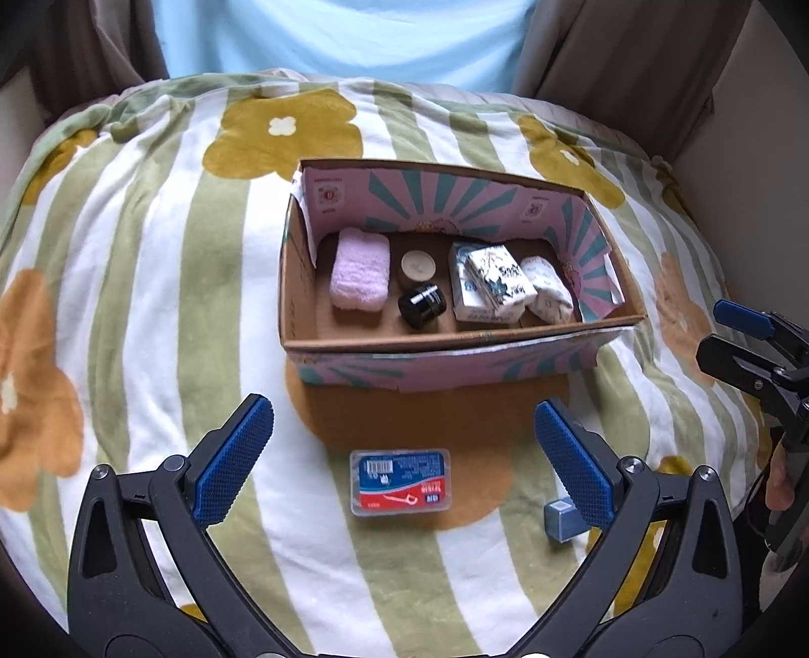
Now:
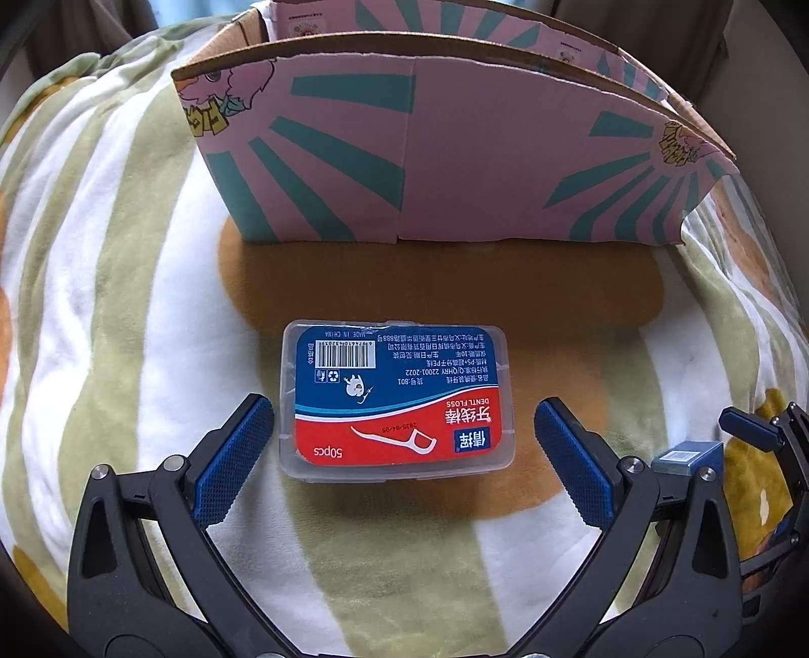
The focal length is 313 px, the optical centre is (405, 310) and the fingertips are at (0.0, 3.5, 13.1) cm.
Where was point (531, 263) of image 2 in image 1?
[474, 400]
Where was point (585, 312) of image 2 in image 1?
[504, 427]
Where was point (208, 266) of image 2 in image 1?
[282, 398]
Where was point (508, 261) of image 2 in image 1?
[460, 401]
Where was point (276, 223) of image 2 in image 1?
[328, 381]
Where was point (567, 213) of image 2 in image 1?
[500, 372]
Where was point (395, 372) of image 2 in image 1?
[401, 473]
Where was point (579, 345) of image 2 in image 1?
[497, 446]
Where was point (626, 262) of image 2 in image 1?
[542, 390]
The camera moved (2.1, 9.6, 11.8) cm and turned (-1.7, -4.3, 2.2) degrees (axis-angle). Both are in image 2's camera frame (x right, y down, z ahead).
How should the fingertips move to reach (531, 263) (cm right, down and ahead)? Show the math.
In image 1: (474, 400)
Lens distortion: small
Without the rotation = (474, 400) rotated by (1.7, 4.3, -2.2) degrees = (502, 389)
Shift in y = 389 - 263 = 126 px
Pixels from centre = 389 - 310 = 79 px
Depth = (focal length * move down - pixels from centre * move ahead) / shift = (313 * 9.6 - 79 * 11.8) / 126 = (3004.8 - 932.2) / 126 = 2072.6 / 126 = 16.4 cm
Right of the camera ≈ 7.1 cm
Down from the camera ≈ -2.6 cm
From the fingertips = (right, down, depth) - fingertips = (7.1, -2.6, 16.4) - (0.0, 3.5, 13.1) = (7.1, -6.1, 3.3) cm
Would the fingertips close on that exact spot? no
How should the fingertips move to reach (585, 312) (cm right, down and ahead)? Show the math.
In image 1: (504, 427)
Lens distortion: too large to triangulate
Depth by eye ≈ 15.1 cm
Right of the camera ≈ 9.9 cm
Down from the camera ≈ 0.1 cm
From the fingertips = (right, down, depth) - fingertips = (9.9, 0.1, 15.1) - (0.0, 3.5, 13.1) = (9.9, -3.4, 2.0) cm
Would the fingertips close on that exact spot? no
